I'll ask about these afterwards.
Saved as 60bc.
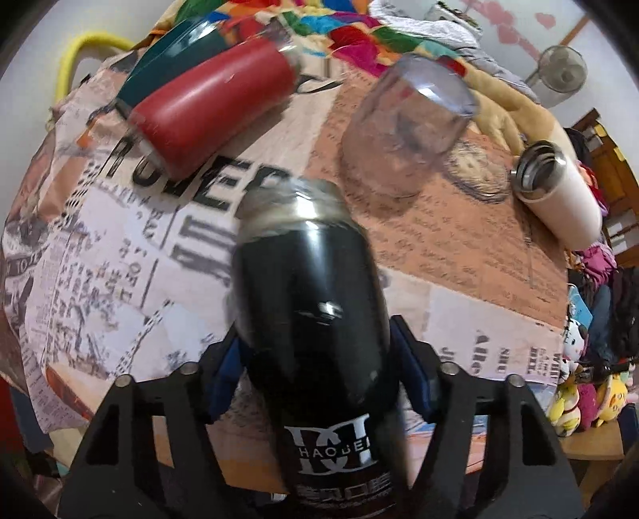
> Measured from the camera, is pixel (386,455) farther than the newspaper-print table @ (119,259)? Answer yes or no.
no
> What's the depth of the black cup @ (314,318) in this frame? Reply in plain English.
3.2 in, roughly.
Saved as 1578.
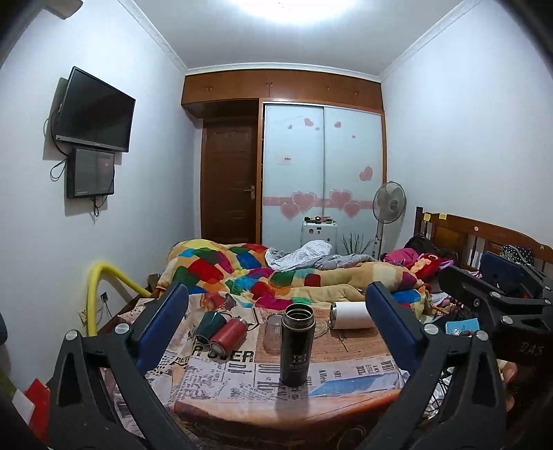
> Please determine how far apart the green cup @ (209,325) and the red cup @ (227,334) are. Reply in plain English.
Estimated: 2.3 in.
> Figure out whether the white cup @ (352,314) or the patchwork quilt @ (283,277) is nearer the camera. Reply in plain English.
The white cup.
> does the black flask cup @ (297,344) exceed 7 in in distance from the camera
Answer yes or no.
yes
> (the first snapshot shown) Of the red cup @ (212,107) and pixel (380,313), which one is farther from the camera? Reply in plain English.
I'd go with the red cup @ (212,107).
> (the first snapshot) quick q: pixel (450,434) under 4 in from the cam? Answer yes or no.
yes
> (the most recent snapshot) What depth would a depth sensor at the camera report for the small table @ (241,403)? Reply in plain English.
12.6 in.
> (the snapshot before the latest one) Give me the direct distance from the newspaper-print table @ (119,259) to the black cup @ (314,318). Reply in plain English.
roughly 5.7 in
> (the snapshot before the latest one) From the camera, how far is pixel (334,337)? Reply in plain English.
It's about 3.2 in away.
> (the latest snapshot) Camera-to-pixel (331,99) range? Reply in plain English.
Close to 86.9 in.
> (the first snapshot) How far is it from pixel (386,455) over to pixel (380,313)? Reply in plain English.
2.5 in
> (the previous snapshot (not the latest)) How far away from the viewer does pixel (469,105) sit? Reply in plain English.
Pixel (469,105) sits about 4.0 in away.
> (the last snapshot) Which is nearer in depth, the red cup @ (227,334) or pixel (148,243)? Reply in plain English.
The red cup @ (227,334) is closer to the camera.
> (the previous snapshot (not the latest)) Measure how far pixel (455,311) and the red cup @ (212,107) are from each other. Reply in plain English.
Around 8.7 in, point to point.
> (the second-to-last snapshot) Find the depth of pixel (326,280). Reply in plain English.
3.4 in from the camera.
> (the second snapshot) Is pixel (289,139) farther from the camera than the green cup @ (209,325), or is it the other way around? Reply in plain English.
Looks like pixel (289,139).
